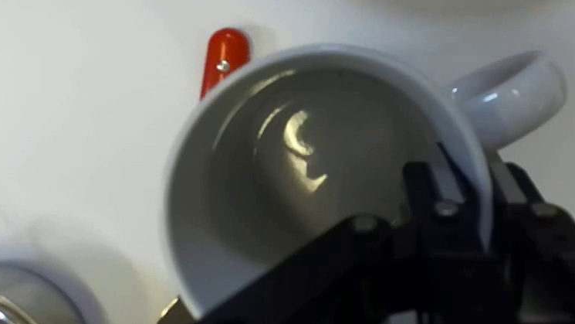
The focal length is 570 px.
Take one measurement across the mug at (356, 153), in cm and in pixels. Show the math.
True span ≈ 12.6 cm
Opposite edges: (166, 202), (564, 100)
Apparent span = √((564 - 166)² + (202 - 100)²) = 411 px
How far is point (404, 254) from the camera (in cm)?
12.1
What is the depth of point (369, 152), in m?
0.205
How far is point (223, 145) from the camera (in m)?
0.188
